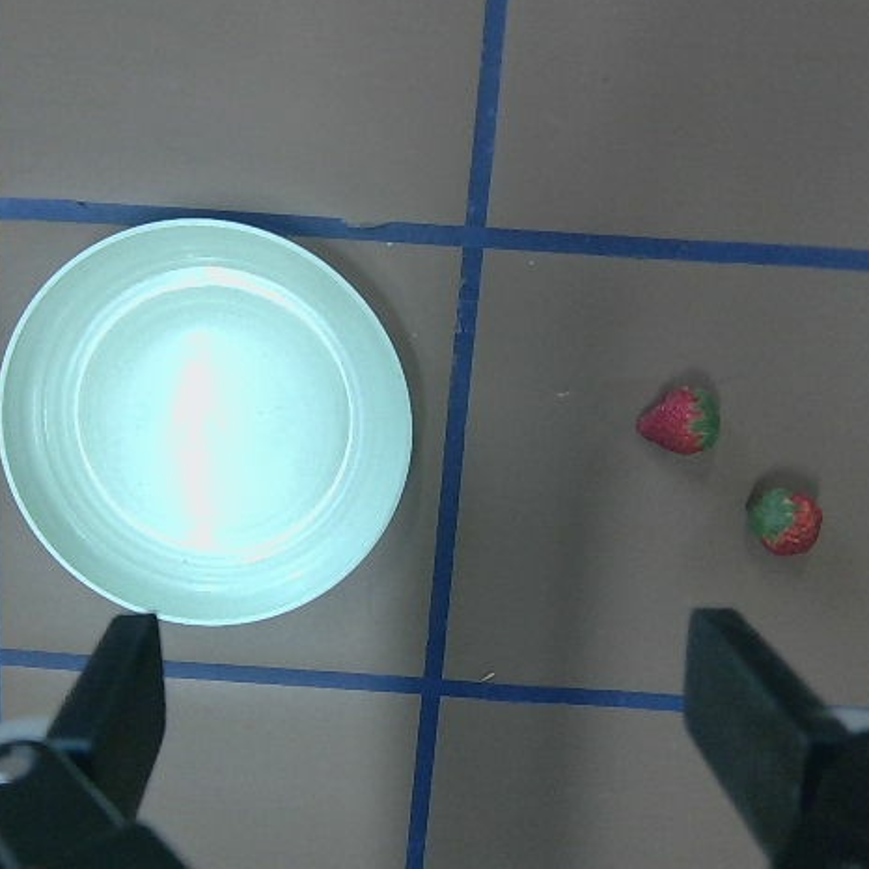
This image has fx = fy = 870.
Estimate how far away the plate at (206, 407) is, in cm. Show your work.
True size ≈ 19.6 cm
Edges: (204, 220), (204, 623)
Size in the image = 623 - 220 = 403 px
Distance = focal length × true size / size in the image = 870 × 19.6 / 403 = 42.3 cm
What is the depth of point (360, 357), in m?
0.417
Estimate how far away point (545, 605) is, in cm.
45.7
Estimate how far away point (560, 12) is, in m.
0.396
